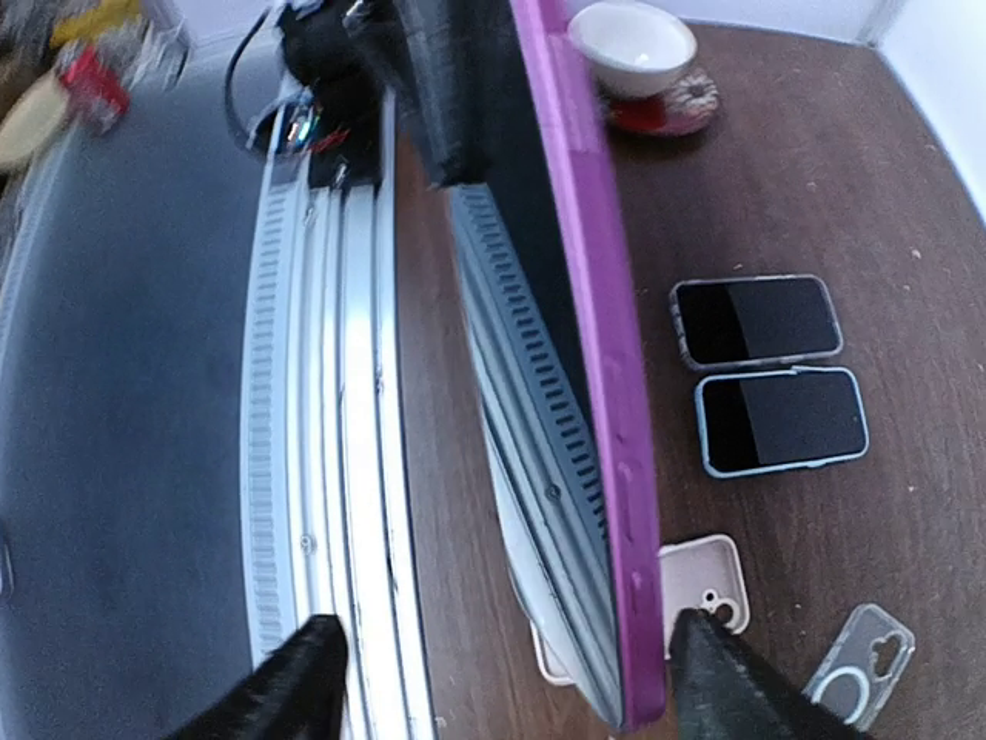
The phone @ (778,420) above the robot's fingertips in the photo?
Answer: Yes.
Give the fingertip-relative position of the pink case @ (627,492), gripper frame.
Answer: The pink case @ (627,492) is 1.4 cm to the right, 4.7 cm up and 1.1 cm back.
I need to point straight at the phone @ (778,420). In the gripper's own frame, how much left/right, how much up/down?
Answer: The sideways and vertical offset from the gripper's axis to the phone @ (778,420) is 20.9 cm to the right and 9.4 cm down.
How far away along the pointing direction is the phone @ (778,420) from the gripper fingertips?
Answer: Still 25.0 cm.
